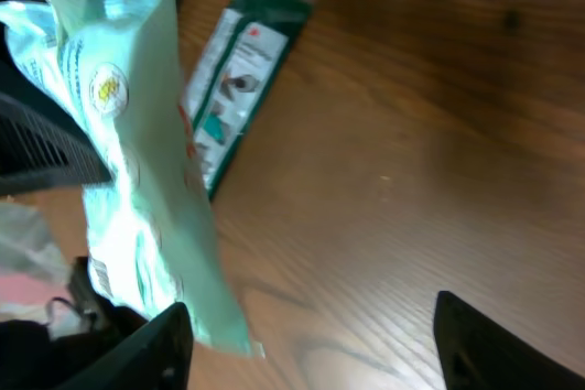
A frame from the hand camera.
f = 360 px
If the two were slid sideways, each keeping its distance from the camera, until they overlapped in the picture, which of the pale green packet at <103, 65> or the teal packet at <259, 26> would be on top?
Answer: the pale green packet
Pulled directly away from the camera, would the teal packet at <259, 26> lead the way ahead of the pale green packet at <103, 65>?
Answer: yes
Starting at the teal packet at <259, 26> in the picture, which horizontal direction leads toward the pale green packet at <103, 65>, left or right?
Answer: left
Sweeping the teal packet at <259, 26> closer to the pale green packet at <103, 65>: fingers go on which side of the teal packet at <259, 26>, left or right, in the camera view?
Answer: right
